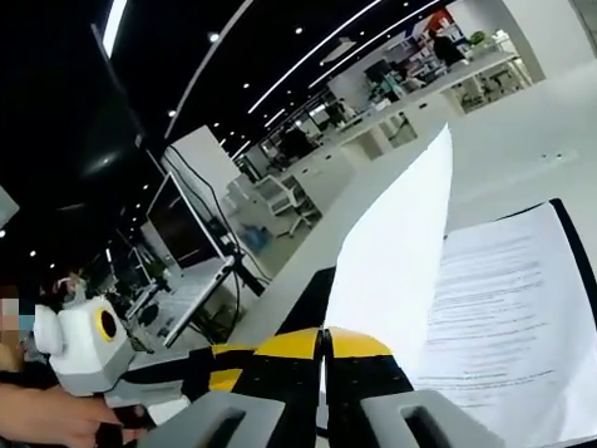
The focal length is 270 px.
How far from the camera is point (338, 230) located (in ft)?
2.338

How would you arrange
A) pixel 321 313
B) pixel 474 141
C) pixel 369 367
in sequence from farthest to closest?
pixel 474 141 > pixel 321 313 > pixel 369 367

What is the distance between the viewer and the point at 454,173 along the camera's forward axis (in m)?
0.514

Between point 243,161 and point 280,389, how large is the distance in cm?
553.9

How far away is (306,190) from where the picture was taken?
310.1cm

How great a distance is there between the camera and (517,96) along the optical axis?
59.1 cm

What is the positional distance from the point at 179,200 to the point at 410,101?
7.998ft

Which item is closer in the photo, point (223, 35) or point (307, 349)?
point (307, 349)

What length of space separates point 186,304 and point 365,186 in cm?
67.5

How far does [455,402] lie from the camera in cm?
15.5

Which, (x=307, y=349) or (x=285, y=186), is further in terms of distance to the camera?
(x=285, y=186)

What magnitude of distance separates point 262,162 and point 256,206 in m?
1.786

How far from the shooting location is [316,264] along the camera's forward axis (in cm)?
62.3

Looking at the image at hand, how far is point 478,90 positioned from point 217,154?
186.25 inches

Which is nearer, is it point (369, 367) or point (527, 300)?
point (369, 367)

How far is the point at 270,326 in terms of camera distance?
507 mm

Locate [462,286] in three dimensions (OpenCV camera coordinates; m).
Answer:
(0.188, 0.075, 0.258)

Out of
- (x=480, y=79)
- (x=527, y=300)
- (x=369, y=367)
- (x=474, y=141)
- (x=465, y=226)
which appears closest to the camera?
(x=369, y=367)

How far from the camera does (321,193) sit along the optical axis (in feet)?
9.762

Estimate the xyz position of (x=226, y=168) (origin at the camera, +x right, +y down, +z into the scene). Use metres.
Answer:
(-1.324, -0.995, 4.637)

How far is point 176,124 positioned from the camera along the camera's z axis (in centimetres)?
422.4

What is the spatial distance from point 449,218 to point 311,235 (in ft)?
1.558

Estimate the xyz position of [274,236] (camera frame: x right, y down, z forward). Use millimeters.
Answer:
(-371, 190, 4004)
